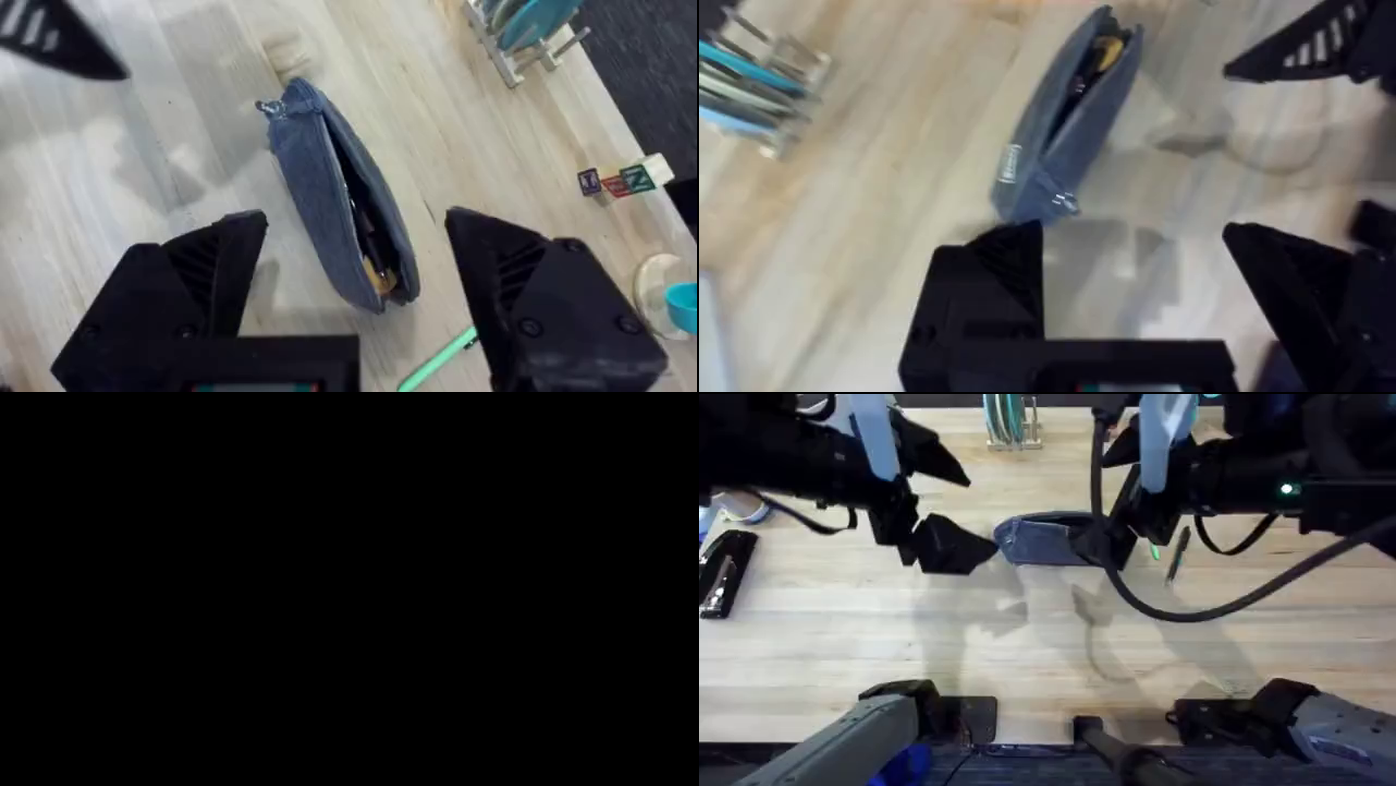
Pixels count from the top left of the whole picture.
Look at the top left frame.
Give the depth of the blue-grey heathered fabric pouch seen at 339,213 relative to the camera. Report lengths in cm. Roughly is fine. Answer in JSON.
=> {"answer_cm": 35}
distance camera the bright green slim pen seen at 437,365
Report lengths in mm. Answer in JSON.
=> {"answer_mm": 399}
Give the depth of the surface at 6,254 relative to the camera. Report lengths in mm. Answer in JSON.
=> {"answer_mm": 348}
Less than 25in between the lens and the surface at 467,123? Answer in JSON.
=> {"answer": true}
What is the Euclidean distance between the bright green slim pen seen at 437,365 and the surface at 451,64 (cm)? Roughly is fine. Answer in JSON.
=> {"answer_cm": 35}
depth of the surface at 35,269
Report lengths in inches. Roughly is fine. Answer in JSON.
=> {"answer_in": 14}
